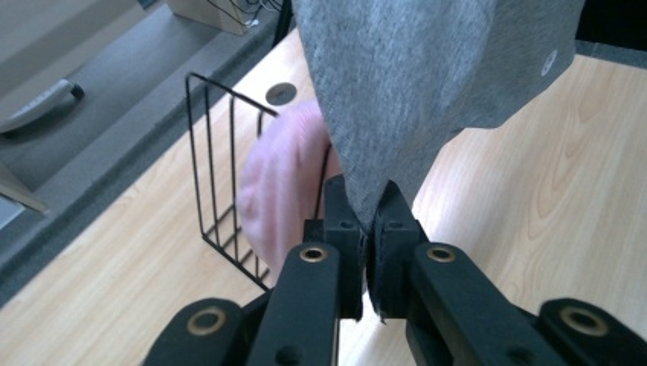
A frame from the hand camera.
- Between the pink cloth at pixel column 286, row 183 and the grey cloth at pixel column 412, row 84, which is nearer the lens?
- the grey cloth
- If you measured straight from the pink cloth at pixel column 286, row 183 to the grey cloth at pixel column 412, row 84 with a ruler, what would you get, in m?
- approx 0.128 metres
